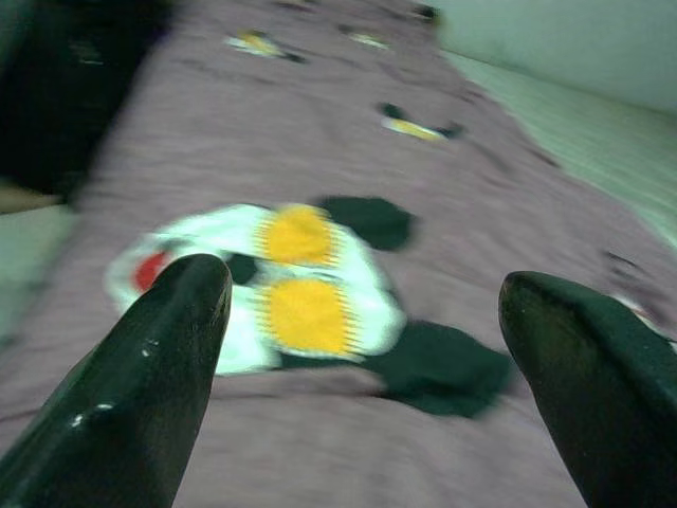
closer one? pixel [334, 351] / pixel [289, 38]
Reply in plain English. I'd say pixel [334, 351].
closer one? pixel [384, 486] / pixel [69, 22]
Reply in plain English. I'd say pixel [384, 486].
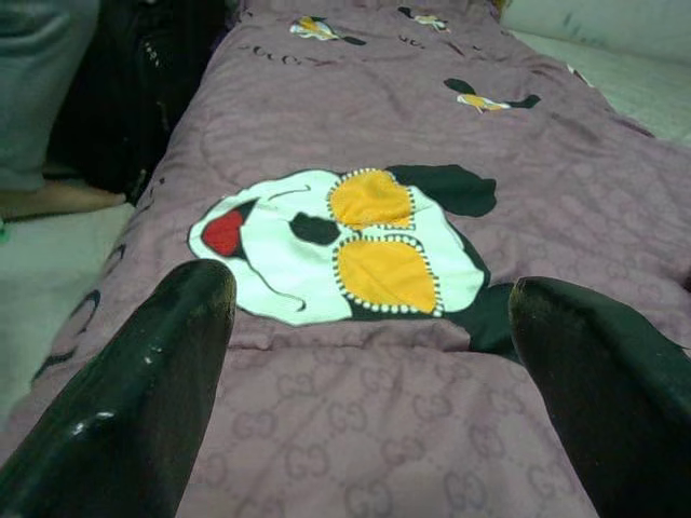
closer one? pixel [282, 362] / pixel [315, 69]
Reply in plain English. I'd say pixel [282, 362].
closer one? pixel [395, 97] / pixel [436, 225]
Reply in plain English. I'd say pixel [436, 225].
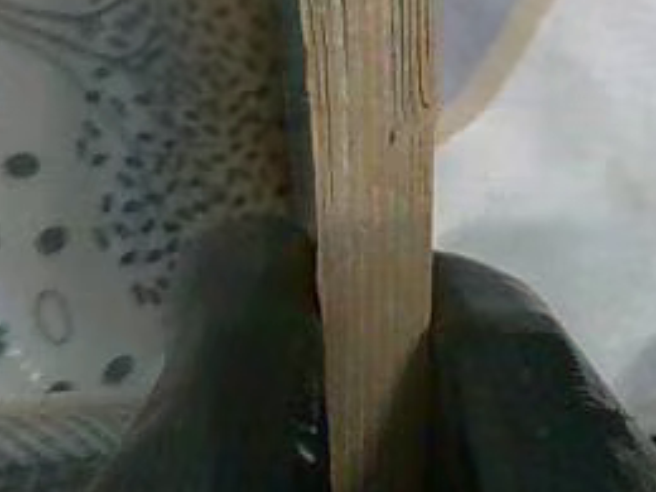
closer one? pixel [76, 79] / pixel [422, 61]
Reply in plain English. I'd say pixel [422, 61].
